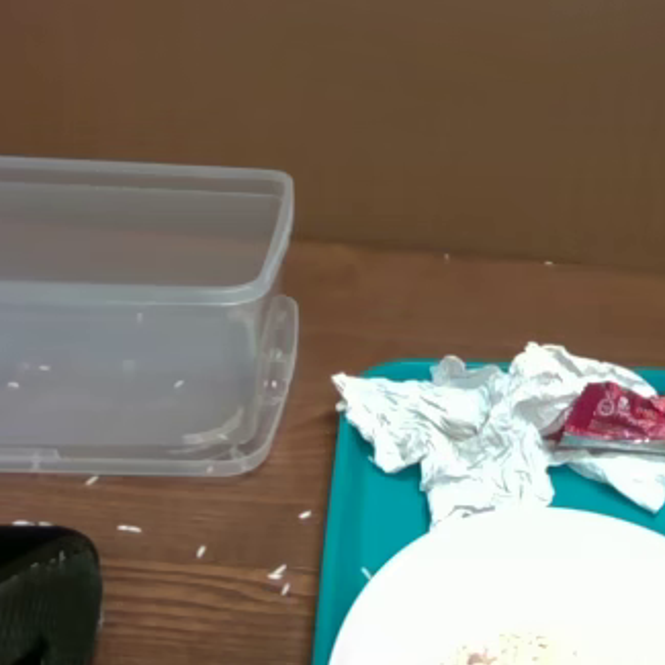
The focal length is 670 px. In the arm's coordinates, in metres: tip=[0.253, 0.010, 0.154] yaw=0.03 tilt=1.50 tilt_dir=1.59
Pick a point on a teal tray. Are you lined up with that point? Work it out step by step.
Teal tray: pixel (373, 498)
Spot straight below the gripper: below the image
Offset right in the image ≈ -0.006 m
Offset up in the image ≈ 0.185 m
Image right, in the arm's axes = (cos(yaw), sin(yaw)) = (cos(0.03), sin(0.03)) = (1.000, 0.030)
Image up, in the arm's axes = (-sin(yaw), cos(yaw)) = (-0.030, 1.000)
Move = offset right * image right + offset up * image up = -0.006 * (1.000, 0.030) + 0.185 * (-0.030, 1.000) = (-0.012, 0.185) m
Target = tip + move = (0.253, 0.010) + (-0.012, 0.185) = (0.241, 0.195) m
Length of the move = sqrt((-0.012)^2 + 0.185^2) = 0.185 m
Lined up (within 0.02 m)? 0.185 >= 0.02, so no
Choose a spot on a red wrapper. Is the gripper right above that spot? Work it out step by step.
Red wrapper: pixel (618, 420)
Spot straight below the gripper: below the image
Offset right in the image ≈ 0.116 m
Offset up in the image ≈ 0.213 m
Image right, in the arm's axes = (cos(yaw), sin(yaw)) = (cos(0.03), sin(0.03)) = (1.000, 0.030)
Image up, in the arm's axes = (-sin(yaw), cos(yaw)) = (-0.030, 1.000)
Move = offset right * image right + offset up * image up = 0.116 * (1.000, 0.030) + 0.213 * (-0.030, 1.000) = (0.110, 0.216) m
Target = tip + move = (0.253, 0.010) + (0.110, 0.216) = (0.363, 0.226) m
Length of the move = sqrt(0.110^2 + 0.216^2) = 0.242 m
Lined up (within 0.02 m)? 0.242 >= 0.02, so no
